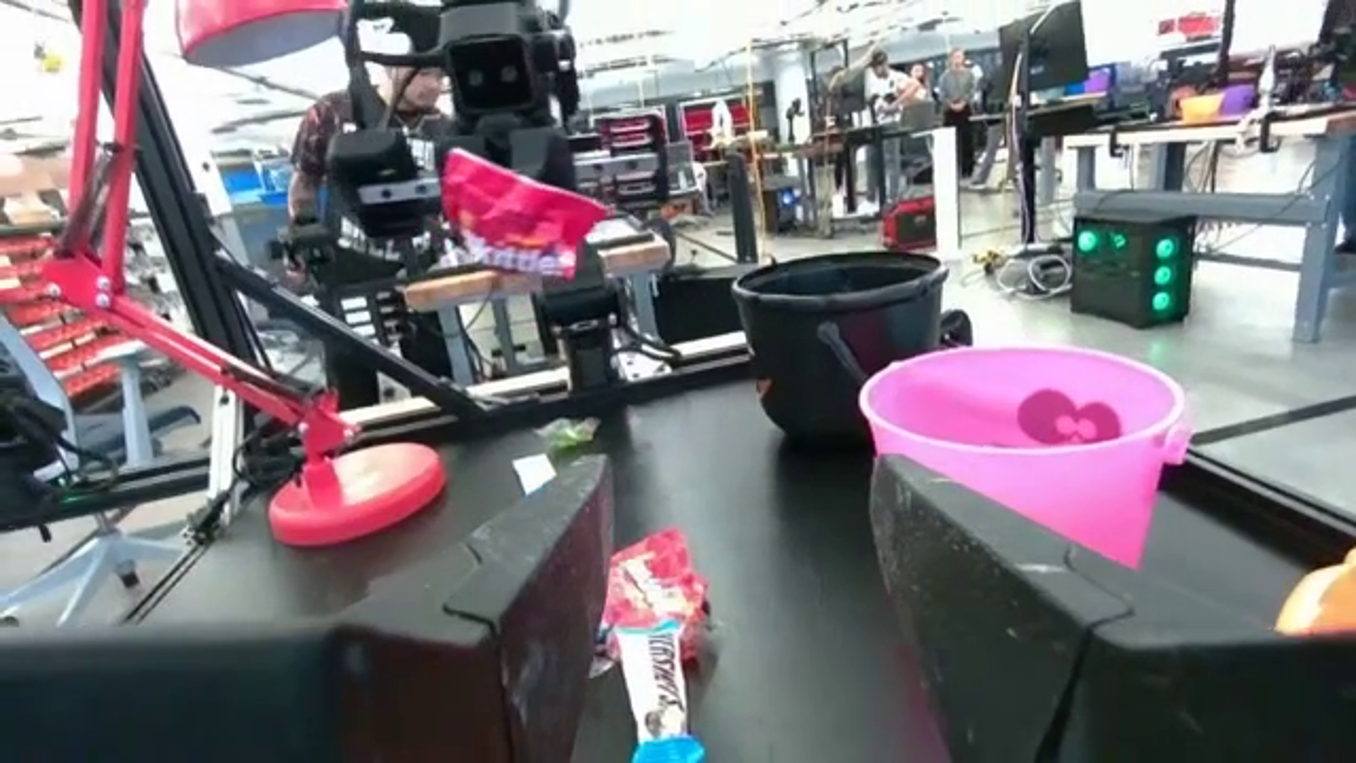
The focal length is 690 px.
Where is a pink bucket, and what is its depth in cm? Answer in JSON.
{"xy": [1051, 427], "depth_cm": 39.9}
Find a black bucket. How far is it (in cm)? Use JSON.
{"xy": [840, 310], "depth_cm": 50.2}
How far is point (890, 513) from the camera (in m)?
0.099
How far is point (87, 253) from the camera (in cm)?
52.7
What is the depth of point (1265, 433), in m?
2.106
